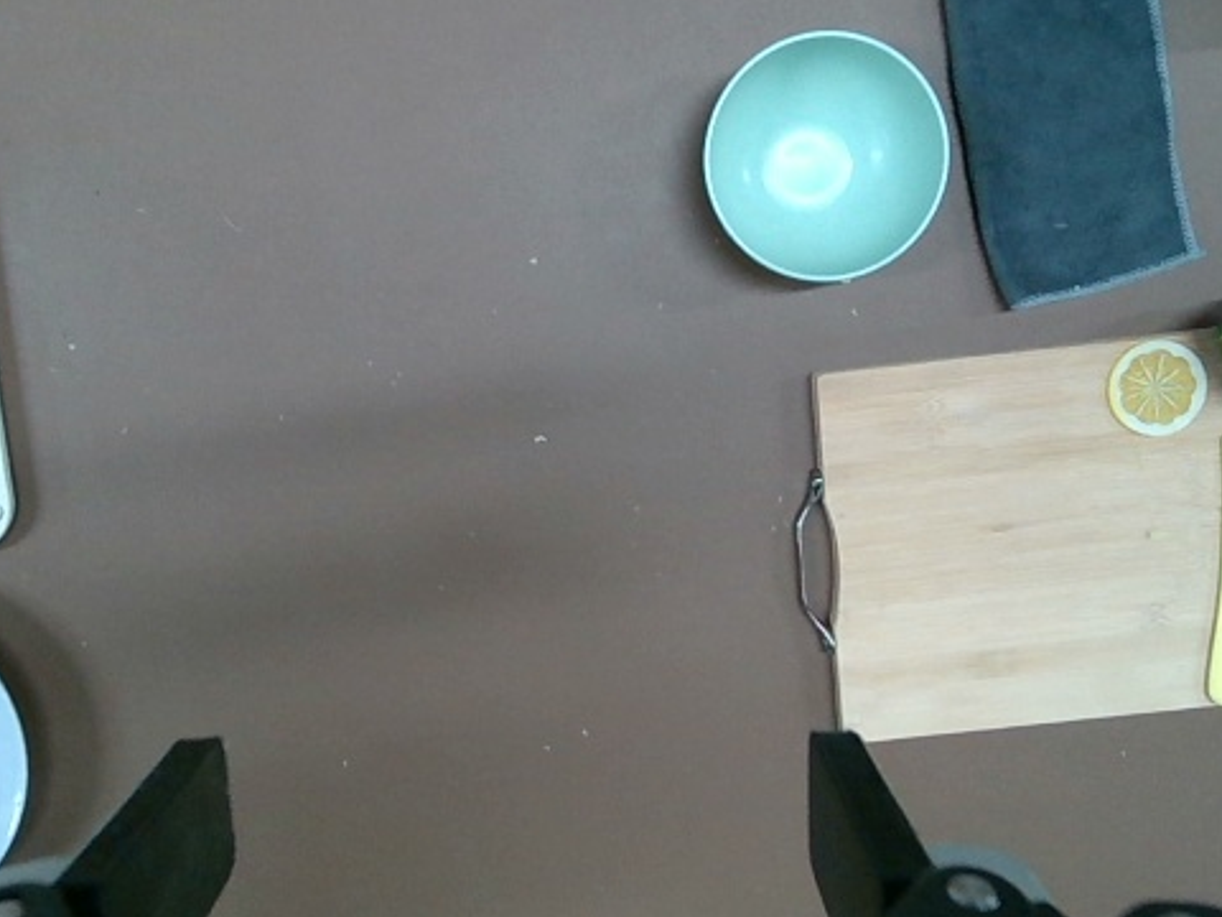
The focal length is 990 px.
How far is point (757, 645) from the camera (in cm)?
62.1
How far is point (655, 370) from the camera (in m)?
0.599
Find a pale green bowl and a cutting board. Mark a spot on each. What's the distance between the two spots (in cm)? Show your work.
Pale green bowl: at (826, 138), depth ≈ 57.1 cm
Cutting board: at (1024, 541), depth ≈ 60.5 cm
Gap across the image ≈ 27.3 cm
Depth gap = 60.5 − 57.1 = 3.4 cm
Straight-line distance = √(gap across the image² + depth gap²) = √(27.3² + 3.4²) = 27.5 cm
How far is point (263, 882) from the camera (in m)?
0.644
